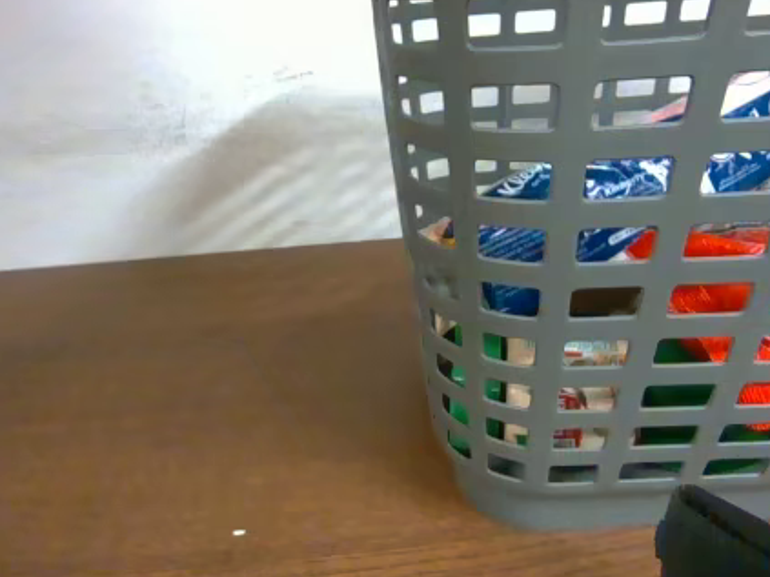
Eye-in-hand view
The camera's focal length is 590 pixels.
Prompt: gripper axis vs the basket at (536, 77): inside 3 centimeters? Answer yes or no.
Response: No

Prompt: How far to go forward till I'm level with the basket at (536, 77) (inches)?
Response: 4.0 inches from the fingertips.

